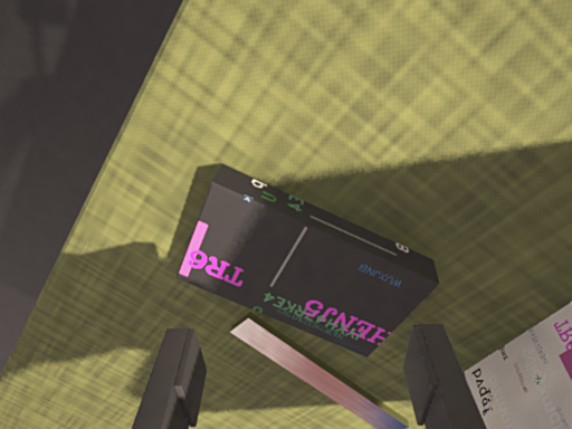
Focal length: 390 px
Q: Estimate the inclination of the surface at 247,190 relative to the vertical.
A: 1 deg
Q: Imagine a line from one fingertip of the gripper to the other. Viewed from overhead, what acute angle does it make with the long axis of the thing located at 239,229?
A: 26 deg
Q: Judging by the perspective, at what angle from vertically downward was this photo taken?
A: 35 deg
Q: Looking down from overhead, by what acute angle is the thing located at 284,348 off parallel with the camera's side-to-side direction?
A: 41 deg
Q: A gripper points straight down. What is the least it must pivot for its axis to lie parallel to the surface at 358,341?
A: 90 deg
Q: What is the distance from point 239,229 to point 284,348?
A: 3 in
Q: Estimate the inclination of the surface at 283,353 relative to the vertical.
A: 90 deg
